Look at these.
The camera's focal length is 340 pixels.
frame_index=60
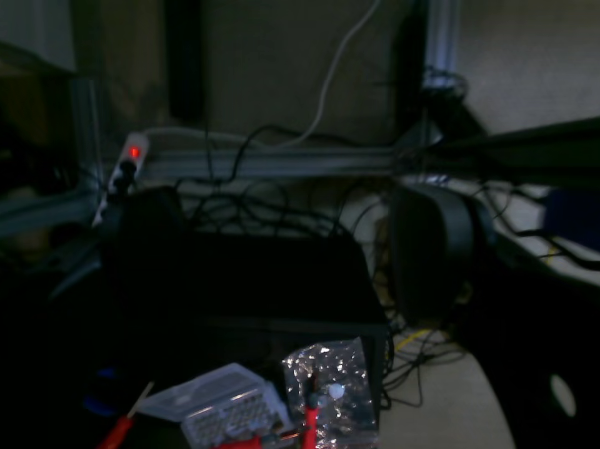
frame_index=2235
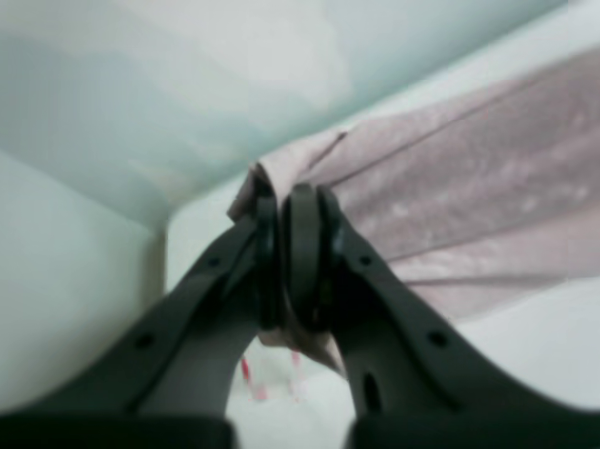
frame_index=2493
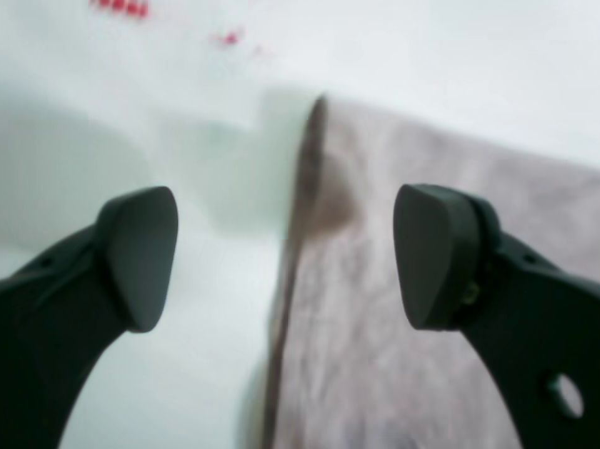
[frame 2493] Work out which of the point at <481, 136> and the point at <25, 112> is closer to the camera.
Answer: The point at <25, 112>.
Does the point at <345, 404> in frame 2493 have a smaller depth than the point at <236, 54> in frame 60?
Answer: Yes.
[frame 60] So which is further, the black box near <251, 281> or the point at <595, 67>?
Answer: The point at <595, 67>.
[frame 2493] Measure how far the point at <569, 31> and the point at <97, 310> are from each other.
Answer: 23.0 cm.
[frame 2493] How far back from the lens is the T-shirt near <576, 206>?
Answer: 16.9 cm.
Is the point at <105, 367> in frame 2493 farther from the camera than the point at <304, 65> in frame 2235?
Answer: No.
